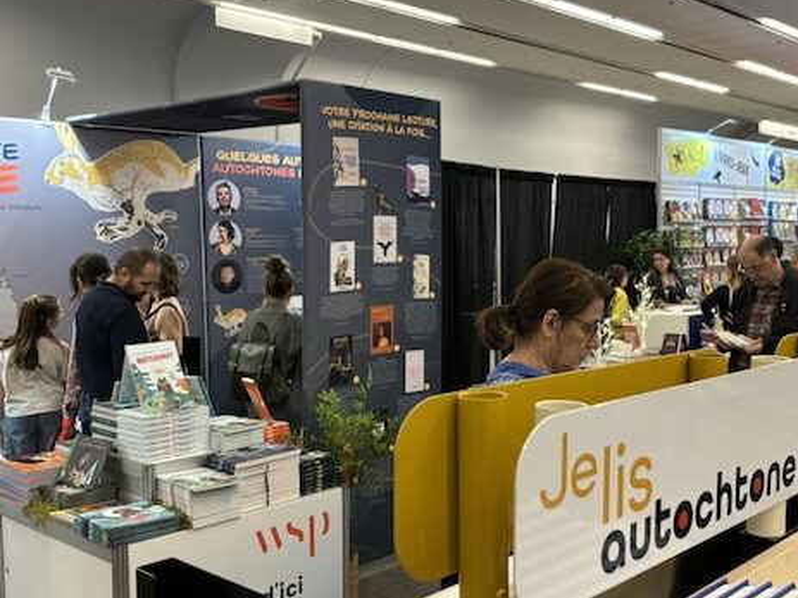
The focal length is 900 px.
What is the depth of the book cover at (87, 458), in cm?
329.5
